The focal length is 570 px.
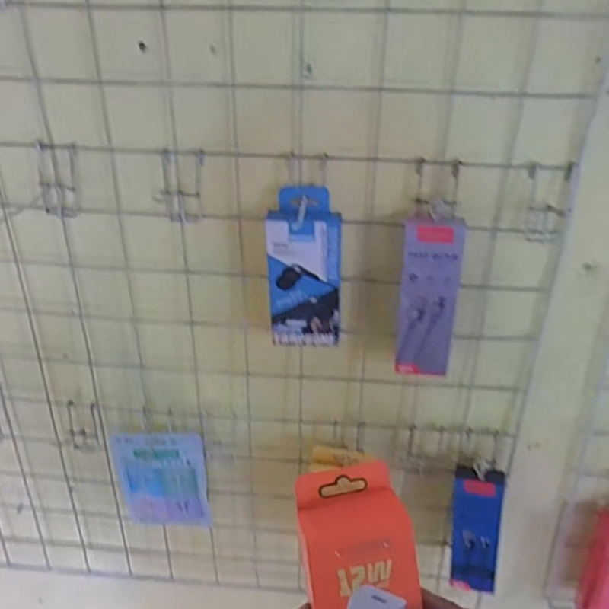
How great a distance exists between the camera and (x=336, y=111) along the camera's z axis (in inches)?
18.85

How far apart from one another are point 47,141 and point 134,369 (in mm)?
256

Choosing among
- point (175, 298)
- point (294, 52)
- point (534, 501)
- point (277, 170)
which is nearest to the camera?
point (294, 52)

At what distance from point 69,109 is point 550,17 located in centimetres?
39.9

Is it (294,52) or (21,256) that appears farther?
(21,256)

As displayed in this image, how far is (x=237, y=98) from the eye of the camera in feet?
1.581

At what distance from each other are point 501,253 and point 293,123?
8.60 inches

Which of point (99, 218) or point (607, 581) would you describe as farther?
point (607, 581)

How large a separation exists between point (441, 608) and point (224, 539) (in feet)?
1.651

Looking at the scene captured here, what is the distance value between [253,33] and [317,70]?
0.058 metres

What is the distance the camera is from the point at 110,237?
1.825ft

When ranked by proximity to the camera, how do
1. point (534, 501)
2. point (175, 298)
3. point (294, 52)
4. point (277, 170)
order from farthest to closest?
point (534, 501) > point (175, 298) > point (277, 170) > point (294, 52)

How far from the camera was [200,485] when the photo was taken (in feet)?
2.183

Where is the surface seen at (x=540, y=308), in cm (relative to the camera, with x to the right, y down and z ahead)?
(22.3, 0.4, 54.3)

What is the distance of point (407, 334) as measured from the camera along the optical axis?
1.735 ft

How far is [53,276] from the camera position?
595 mm

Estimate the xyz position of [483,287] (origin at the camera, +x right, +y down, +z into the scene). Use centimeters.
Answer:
(16.8, -1.6, 53.9)

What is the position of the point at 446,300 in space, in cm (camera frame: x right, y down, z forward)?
(12.5, -0.4, 50.7)

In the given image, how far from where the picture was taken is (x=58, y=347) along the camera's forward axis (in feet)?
2.093

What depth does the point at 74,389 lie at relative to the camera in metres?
0.667

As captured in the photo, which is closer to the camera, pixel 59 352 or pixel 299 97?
pixel 299 97

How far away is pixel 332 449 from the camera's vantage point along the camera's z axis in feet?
2.062

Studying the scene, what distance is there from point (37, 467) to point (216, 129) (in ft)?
1.725
